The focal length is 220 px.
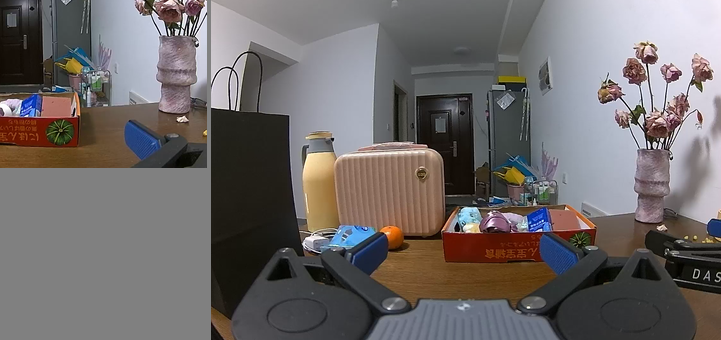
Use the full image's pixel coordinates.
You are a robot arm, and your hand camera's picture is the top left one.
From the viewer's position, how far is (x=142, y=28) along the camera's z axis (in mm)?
1418

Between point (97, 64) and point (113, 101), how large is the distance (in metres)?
0.80

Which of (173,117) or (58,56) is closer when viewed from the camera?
(173,117)

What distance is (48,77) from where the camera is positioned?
4182 mm

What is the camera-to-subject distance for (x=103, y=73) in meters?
2.19

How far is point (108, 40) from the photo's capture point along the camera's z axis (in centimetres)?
227.8

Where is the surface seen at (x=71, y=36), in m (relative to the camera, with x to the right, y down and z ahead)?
(-0.441, -0.676, 3.065)

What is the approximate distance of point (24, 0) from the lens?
431.4 centimetres

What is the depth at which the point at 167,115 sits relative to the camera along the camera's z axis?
0.67 m

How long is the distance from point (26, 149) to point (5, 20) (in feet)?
15.02

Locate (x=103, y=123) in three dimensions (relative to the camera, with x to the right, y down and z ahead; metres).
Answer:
(0.001, 0.107, 0.599)

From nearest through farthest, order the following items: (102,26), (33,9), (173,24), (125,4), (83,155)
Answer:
(83,155) → (173,24) → (125,4) → (102,26) → (33,9)

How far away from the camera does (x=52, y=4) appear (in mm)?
2918

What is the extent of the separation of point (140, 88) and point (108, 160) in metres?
1.14

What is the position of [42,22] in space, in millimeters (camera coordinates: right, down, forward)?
(-1283, -1331, 4500)

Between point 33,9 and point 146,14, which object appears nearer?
point 146,14

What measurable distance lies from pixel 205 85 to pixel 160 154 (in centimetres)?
83.2

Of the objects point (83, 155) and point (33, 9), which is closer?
point (83, 155)

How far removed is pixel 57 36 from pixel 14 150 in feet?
9.06

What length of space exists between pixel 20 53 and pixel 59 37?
74.31 inches

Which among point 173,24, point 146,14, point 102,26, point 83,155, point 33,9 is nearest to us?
point 83,155

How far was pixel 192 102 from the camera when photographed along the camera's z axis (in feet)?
2.44

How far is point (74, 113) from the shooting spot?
512mm
